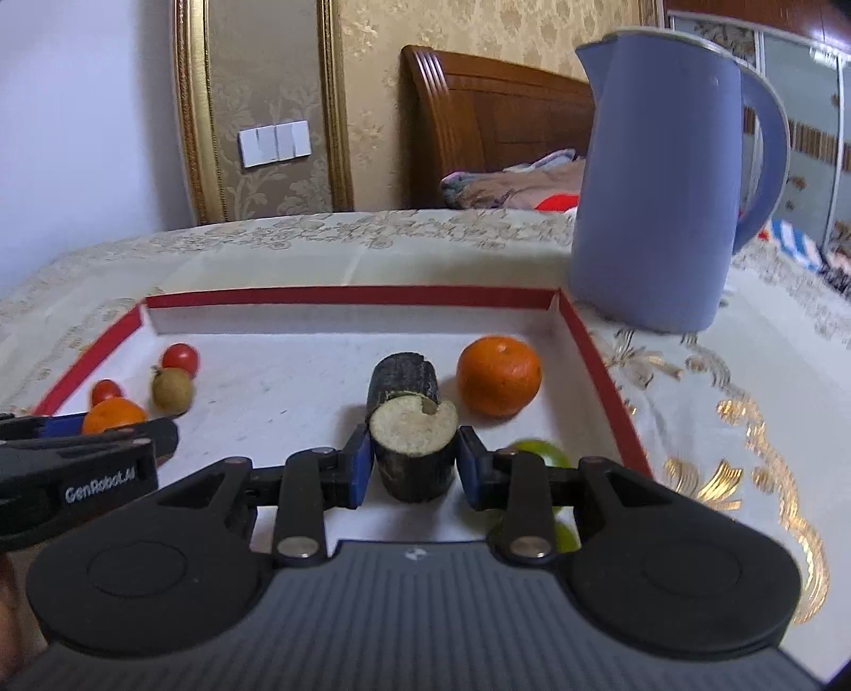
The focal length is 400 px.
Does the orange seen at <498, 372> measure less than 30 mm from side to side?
No
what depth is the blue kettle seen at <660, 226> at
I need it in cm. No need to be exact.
Estimated at 24 cm.
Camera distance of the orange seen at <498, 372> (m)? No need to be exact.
The depth is 0.19 m.
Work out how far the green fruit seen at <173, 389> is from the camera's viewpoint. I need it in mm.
Estimated at 198 mm.
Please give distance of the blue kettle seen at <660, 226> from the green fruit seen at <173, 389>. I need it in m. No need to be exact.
The distance is about 0.34 m.
